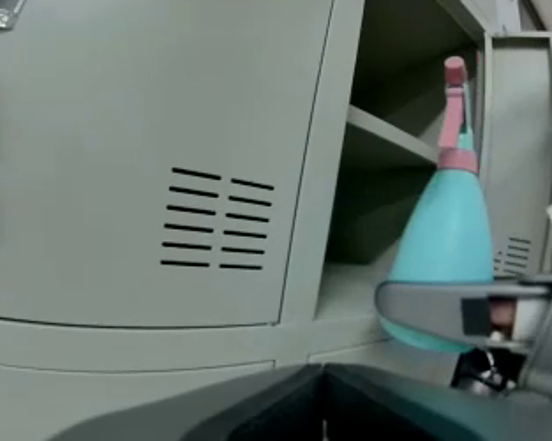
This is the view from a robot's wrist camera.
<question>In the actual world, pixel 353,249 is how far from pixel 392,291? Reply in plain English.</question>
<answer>17.2 inches</answer>
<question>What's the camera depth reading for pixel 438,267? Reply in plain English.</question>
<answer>Close to 5.9 inches.</answer>
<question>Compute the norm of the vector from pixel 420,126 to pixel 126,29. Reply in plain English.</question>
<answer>About 19.1 inches.</answer>
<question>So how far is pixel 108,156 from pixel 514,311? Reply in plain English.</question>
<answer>I get 8.9 inches.</answer>
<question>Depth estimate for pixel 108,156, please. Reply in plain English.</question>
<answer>That's 5.4 inches.</answer>
